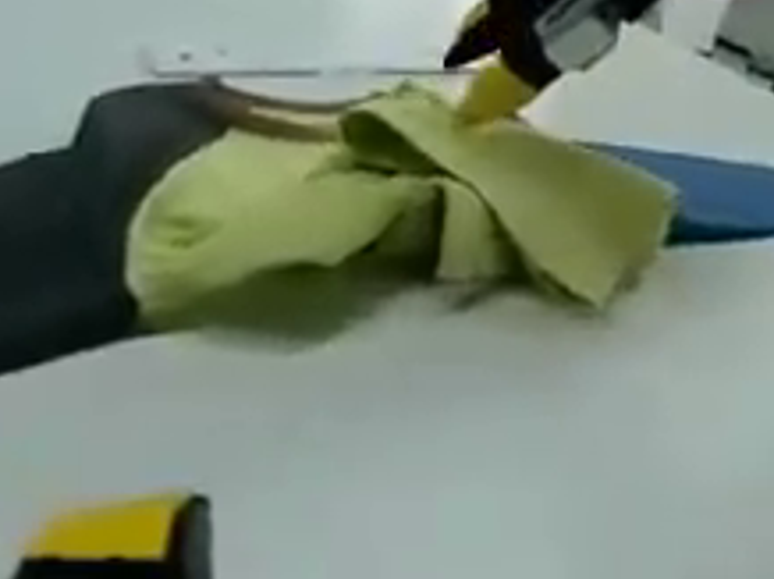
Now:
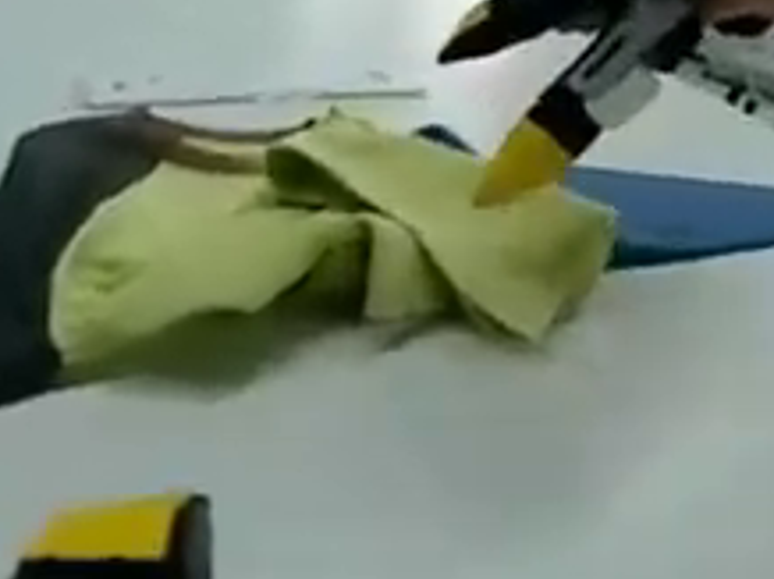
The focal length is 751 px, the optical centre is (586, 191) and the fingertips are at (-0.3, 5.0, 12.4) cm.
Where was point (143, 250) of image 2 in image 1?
[218, 209]
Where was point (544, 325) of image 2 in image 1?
[607, 291]
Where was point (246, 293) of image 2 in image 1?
[324, 249]
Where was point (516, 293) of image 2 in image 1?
[580, 260]
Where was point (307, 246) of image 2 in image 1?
[381, 208]
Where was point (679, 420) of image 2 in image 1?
[734, 390]
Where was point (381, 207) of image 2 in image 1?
[453, 172]
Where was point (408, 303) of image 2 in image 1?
[476, 266]
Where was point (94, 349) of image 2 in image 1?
[172, 299]
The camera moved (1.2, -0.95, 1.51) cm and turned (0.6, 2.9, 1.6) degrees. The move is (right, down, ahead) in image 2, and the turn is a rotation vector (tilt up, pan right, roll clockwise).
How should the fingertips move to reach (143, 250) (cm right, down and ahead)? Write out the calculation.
In image 1: (218, 209)
Lens distortion: too large to triangulate
Depth: about 29.2 cm
Right of the camera: about -19.7 cm
Down from the camera: about 2.6 cm
From the fingertips = (right, down, depth) - fingertips = (-19.7, 2.6, 29.2) - (-0.3, 5.0, 12.4) = (-19.4, -2.4, 16.8) cm
Would closing now pinch that exact spot? no
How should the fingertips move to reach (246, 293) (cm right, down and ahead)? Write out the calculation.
In image 1: (324, 249)
Lens distortion: too large to triangulate
Depth: about 25.8 cm
Right of the camera: about -12.7 cm
Down from the camera: about 3.8 cm
From the fingertips = (right, down, depth) - fingertips = (-12.7, 3.8, 25.8) - (-0.3, 5.0, 12.4) = (-12.4, -1.2, 13.4) cm
Would closing now pinch that exact spot? no
